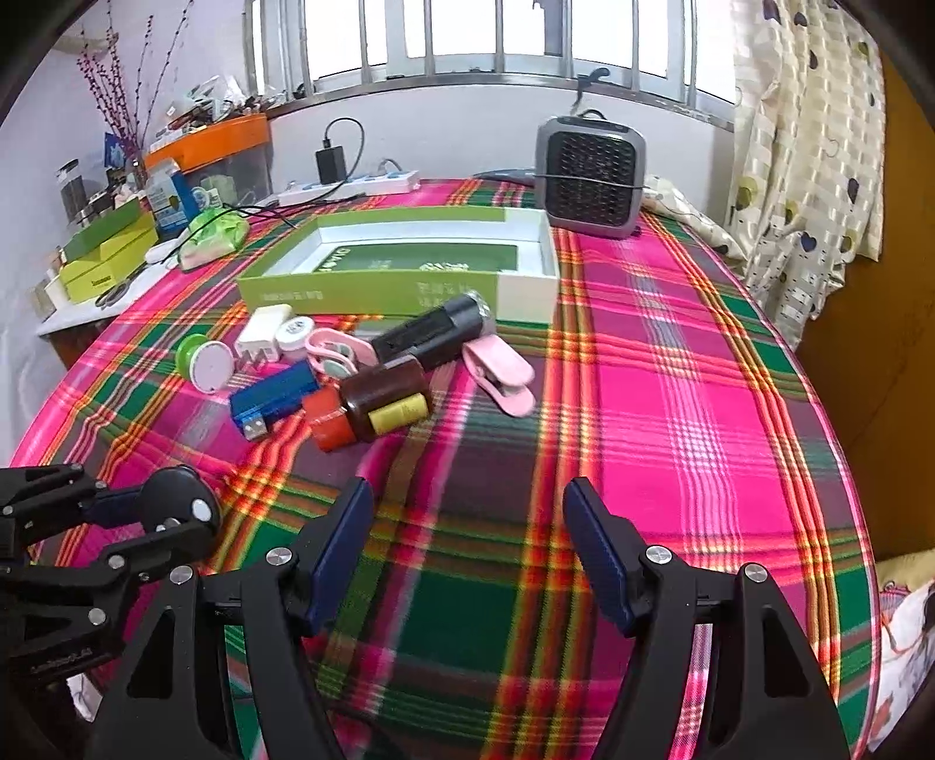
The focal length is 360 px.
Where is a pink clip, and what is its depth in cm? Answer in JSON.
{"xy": [491, 362], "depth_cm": 17.1}
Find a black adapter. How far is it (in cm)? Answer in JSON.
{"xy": [332, 170], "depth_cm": 49.8}
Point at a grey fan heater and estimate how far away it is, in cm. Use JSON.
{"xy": [589, 162], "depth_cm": 29.0}
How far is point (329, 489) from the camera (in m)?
0.147
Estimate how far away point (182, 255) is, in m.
0.337
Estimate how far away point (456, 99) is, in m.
0.538
